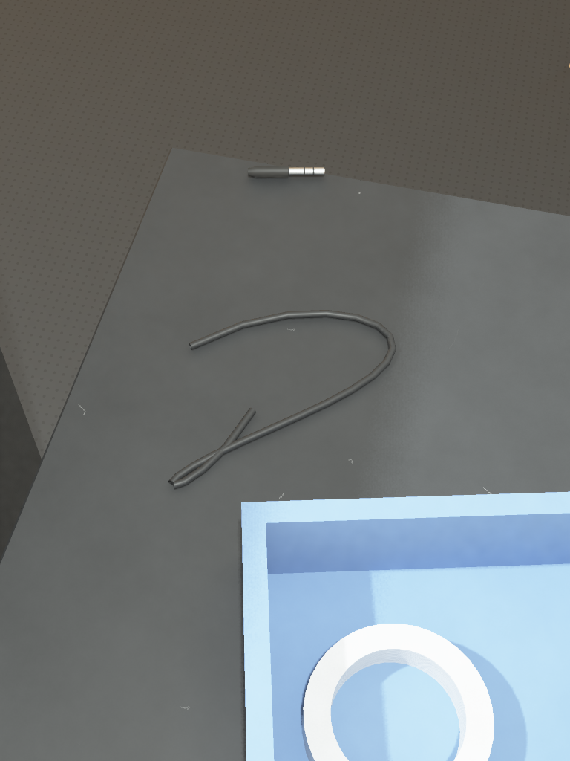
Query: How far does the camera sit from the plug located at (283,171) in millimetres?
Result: 839 millimeters
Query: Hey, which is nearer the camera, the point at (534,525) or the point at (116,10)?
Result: the point at (534,525)
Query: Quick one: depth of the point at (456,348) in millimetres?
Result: 752 millimeters
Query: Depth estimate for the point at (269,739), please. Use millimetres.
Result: 521 millimeters
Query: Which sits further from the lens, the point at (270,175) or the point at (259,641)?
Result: the point at (270,175)
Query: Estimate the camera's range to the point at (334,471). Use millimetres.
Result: 693 millimeters
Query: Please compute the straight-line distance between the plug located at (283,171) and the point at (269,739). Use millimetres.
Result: 473 millimeters
